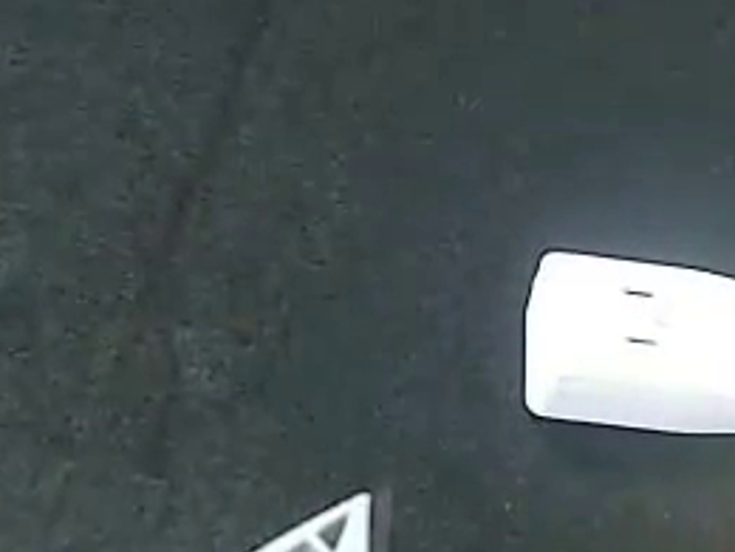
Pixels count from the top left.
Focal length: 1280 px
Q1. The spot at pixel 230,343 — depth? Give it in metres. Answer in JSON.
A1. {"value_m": 0.259}

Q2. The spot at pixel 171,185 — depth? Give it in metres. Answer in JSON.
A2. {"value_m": 0.283}

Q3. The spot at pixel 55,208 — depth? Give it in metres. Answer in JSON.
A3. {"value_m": 0.277}

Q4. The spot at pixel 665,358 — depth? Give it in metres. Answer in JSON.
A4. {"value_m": 0.243}

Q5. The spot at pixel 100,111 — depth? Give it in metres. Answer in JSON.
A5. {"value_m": 0.294}

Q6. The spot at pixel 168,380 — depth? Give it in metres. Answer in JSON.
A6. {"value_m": 0.253}

